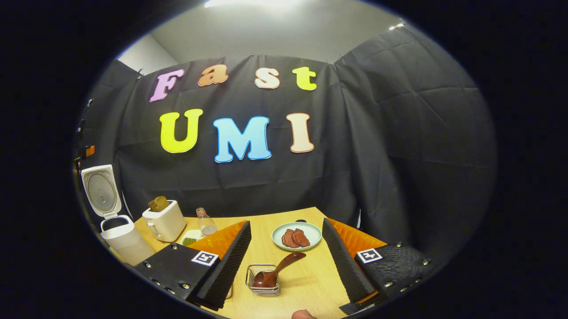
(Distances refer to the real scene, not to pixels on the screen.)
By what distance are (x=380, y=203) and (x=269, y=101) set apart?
3.163 ft

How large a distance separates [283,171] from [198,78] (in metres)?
0.992

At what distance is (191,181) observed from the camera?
73.7 cm

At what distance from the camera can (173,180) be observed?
2.291ft

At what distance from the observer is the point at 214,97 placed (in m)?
0.763

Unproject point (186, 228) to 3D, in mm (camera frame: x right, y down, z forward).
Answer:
(-515, 391, 530)

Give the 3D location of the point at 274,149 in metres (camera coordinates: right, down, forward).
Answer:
(-0.066, -0.086, 0.849)

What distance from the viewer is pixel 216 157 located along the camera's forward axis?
30.42 inches

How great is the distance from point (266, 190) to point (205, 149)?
0.471 metres

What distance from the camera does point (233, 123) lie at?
79.5 centimetres

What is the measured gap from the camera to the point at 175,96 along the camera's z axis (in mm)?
665

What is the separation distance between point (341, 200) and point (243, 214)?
24.39 inches

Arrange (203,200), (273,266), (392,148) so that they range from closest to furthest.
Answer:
1. (273,266)
2. (392,148)
3. (203,200)

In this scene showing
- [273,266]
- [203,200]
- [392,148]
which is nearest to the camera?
[273,266]

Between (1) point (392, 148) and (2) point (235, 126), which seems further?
(2) point (235, 126)

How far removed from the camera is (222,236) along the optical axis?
103 millimetres

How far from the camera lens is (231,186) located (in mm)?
795

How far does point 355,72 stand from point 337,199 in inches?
41.89

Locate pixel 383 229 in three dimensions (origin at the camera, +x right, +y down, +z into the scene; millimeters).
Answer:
(540, 421, 558)

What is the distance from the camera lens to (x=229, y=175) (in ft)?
2.601

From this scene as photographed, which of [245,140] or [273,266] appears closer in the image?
[273,266]

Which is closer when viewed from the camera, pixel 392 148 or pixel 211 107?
pixel 392 148

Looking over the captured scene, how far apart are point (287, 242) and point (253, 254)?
0.462ft
